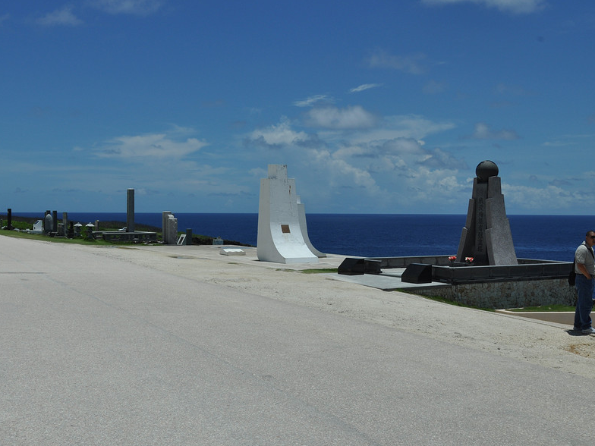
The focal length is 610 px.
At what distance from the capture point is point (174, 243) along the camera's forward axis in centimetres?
3377

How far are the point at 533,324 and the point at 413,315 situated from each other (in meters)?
2.14

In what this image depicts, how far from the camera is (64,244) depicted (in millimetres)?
30393

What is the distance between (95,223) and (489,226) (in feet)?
107

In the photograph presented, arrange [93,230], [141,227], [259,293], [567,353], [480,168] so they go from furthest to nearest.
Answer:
[141,227]
[93,230]
[480,168]
[259,293]
[567,353]

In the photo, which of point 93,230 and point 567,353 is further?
point 93,230

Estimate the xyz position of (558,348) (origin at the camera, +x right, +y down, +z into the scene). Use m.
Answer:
(3.63, 1.75, 8.78)

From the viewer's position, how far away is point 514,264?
18068mm

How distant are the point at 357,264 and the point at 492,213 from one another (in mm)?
4168

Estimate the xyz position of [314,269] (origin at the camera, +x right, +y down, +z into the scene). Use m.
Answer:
(0.54, 1.51, 19.87)

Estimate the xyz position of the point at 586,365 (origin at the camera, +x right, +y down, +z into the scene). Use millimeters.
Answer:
(3447, 1714, 7567)

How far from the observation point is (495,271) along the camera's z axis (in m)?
16.6

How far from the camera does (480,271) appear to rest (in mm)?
16249

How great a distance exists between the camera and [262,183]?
24314 mm

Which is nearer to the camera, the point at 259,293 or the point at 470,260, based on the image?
the point at 259,293

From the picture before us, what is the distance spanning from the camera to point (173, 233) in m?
34.0

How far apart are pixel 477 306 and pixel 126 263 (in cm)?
1096

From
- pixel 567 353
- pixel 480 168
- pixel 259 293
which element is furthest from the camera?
pixel 480 168

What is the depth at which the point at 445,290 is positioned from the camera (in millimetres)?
15572

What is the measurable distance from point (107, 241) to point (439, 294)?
24145mm

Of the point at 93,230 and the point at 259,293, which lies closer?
the point at 259,293

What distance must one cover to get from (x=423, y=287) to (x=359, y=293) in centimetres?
219

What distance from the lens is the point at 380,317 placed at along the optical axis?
1061cm
